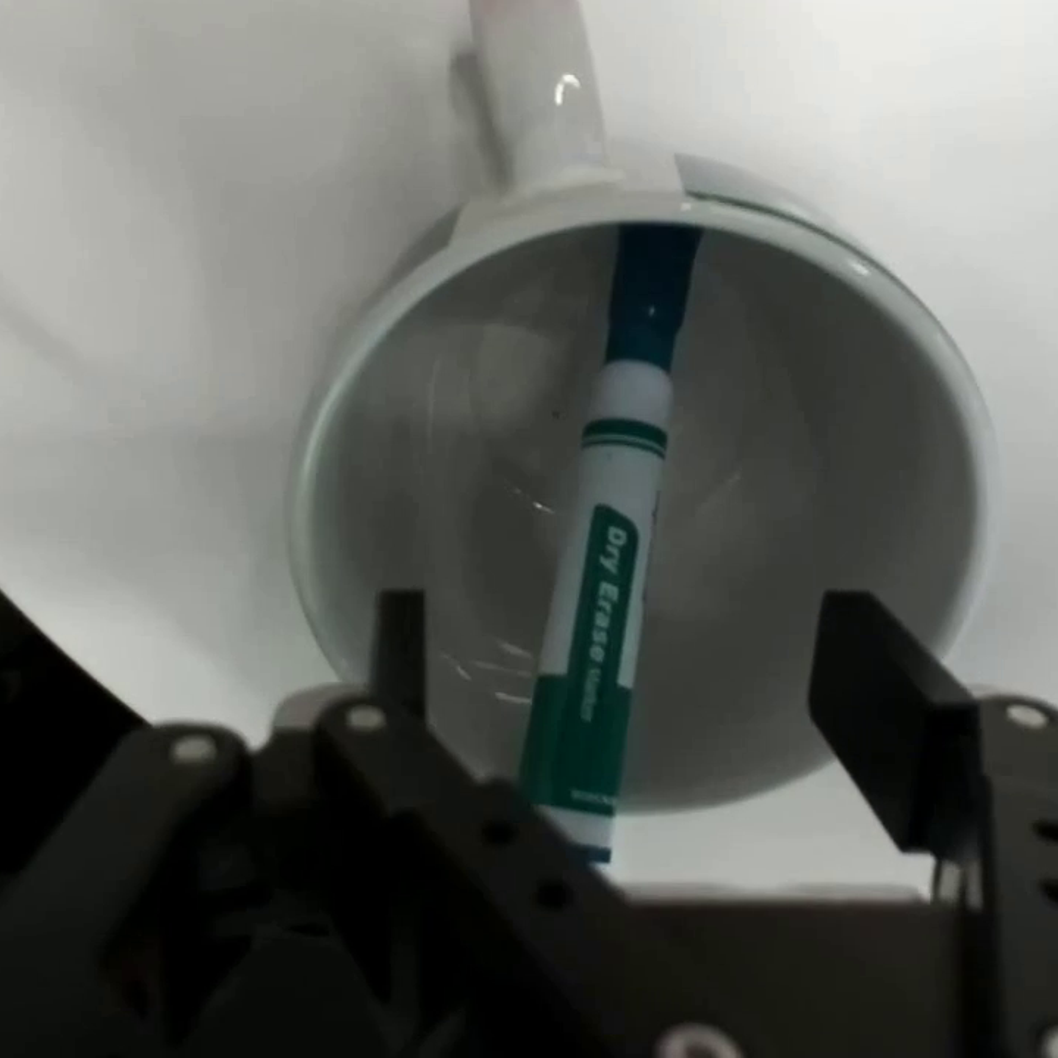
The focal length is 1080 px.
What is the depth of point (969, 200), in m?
0.24
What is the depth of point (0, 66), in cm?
25.2
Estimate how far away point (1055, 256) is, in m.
0.24
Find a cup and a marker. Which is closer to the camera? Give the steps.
Cup: pixel (970, 440), depth ~ 16.7 cm
Marker: pixel (603, 601), depth ~ 20.5 cm
Compare the depths: 16.7 < 20.5
Closer to the camera: cup
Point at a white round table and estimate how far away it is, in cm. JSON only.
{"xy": [60, 398], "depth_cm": 29.1}
